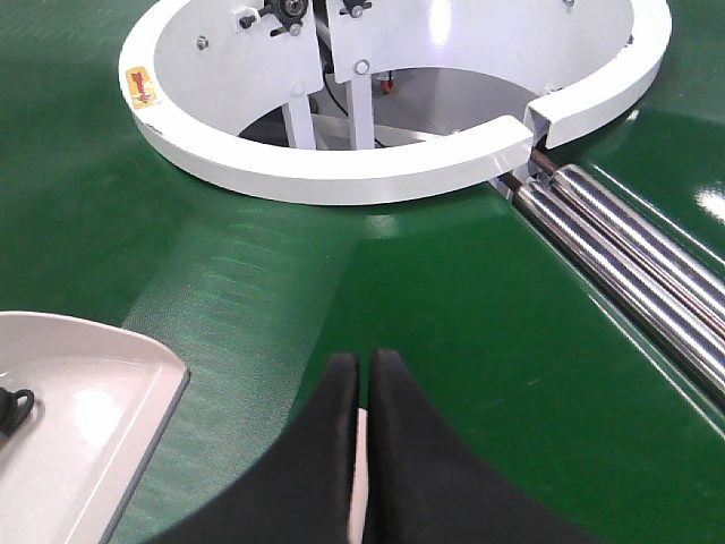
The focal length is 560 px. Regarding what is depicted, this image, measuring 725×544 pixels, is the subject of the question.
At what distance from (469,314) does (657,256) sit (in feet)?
0.534

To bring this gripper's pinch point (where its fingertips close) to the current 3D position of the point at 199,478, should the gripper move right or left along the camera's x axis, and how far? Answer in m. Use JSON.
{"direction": "left", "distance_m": 0.102}

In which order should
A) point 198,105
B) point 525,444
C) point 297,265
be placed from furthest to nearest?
point 198,105
point 297,265
point 525,444

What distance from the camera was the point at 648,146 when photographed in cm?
54.4

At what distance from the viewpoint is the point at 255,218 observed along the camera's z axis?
0.507m

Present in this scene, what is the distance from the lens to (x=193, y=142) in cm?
52.9

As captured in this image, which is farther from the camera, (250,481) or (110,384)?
(110,384)

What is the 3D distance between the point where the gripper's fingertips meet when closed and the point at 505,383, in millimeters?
286

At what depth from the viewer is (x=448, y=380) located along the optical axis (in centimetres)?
38.8

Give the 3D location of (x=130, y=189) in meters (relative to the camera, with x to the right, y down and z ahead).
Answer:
(-0.225, -0.064, 0.549)

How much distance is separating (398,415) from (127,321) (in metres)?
0.398

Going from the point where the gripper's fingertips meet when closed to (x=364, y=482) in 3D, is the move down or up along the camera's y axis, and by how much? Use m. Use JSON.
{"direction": "down", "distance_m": 0.100}

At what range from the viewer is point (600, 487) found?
14.10 inches

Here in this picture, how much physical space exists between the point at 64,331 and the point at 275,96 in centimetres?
63.9

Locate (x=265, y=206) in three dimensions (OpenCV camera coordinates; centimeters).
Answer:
(-8.9, -4.4, 51.5)

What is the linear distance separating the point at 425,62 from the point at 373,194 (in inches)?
23.24

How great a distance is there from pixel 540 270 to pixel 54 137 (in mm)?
526

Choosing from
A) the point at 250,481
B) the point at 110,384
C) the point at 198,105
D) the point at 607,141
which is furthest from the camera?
the point at 198,105

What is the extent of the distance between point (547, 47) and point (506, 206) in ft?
1.551

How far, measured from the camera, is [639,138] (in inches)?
21.74

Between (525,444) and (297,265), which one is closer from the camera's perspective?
(525,444)

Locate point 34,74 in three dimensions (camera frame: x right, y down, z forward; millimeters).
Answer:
(-415, -230, 717)

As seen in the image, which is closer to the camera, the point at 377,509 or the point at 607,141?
the point at 377,509

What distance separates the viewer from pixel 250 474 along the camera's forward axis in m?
0.079

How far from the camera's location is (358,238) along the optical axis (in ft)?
1.581

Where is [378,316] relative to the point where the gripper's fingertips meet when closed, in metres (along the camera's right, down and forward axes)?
(0.012, 0.017, 0.307)

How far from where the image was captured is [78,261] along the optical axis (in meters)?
0.490
